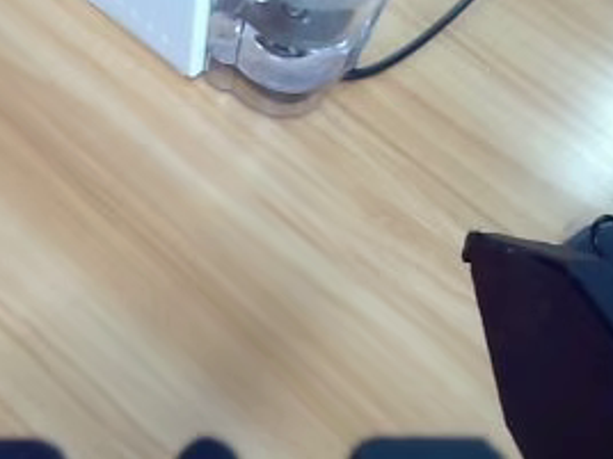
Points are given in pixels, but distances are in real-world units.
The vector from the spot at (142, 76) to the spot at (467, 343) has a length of 24.2 cm.
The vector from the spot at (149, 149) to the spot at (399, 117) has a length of 15.3 cm.
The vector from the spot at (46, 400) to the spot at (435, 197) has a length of 24.5 cm.
